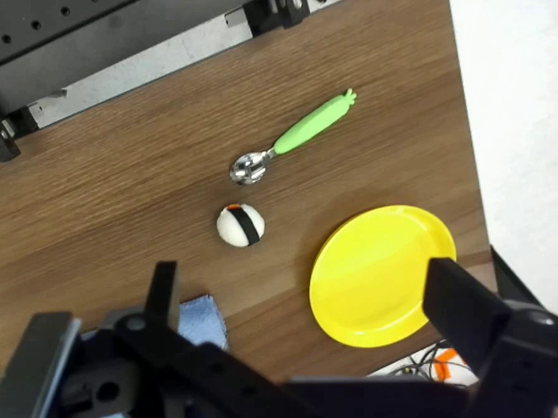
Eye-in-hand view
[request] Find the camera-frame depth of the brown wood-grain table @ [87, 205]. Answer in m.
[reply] The brown wood-grain table @ [87, 205] sits about 0.451 m away.
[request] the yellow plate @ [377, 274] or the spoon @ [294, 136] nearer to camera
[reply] The spoon is closest.
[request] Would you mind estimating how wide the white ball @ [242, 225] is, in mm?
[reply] Around 49 mm across.
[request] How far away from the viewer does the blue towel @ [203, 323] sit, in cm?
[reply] The blue towel @ [203, 323] sits about 49.0 cm away.
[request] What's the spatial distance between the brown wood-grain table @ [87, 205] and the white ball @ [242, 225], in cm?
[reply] It's about 15.4 cm.
